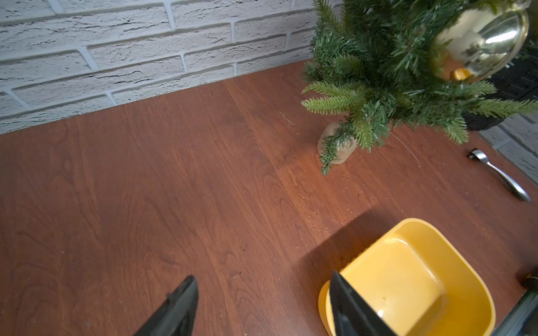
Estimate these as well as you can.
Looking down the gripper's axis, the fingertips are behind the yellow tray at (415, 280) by 15.8 centimeters.
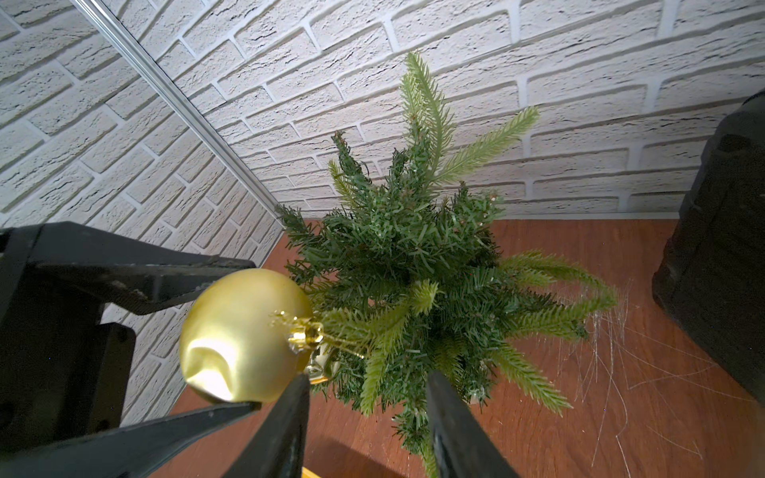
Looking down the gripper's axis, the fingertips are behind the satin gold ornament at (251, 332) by 1.5 centimeters.
